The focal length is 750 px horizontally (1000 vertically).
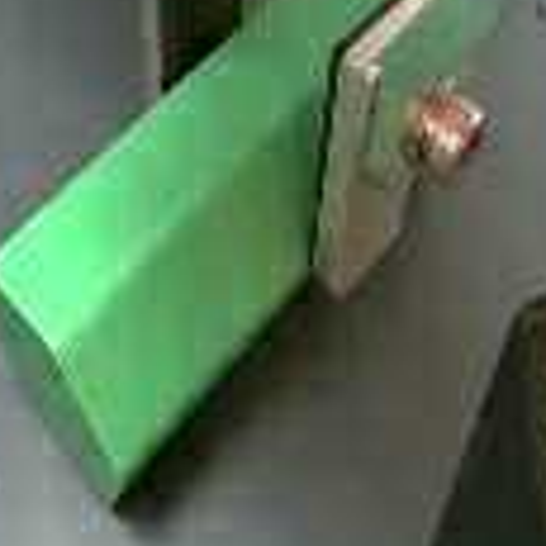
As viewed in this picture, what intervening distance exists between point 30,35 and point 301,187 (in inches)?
3.85

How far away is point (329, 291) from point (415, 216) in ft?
0.086

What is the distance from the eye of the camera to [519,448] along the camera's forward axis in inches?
2.83

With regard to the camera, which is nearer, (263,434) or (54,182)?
(263,434)

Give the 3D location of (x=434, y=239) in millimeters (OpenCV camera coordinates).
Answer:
(36, -5, 171)

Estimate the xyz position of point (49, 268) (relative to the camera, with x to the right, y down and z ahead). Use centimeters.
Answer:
(-3.8, -0.1, 12.5)

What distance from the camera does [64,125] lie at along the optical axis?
0.187m

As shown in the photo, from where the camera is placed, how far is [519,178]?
18.0 cm

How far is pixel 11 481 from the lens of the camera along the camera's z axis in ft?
0.461

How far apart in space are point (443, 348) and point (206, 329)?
0.052 metres

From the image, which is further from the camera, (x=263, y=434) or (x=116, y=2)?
(x=116, y=2)

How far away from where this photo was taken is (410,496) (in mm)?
141

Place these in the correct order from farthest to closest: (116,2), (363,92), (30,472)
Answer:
1. (116,2)
2. (30,472)
3. (363,92)

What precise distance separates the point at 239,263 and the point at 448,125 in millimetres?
44

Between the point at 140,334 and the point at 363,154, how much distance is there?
4.5 cm

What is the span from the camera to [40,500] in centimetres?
13.9

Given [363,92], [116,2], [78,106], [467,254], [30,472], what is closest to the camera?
[363,92]

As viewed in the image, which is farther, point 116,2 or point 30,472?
point 116,2

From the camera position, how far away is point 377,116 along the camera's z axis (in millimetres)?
122

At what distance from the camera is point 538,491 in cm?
6.9

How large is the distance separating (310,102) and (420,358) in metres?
0.045

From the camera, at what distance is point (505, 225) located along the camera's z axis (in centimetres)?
17.3

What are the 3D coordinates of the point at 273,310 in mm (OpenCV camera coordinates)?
(0, 6, 150)
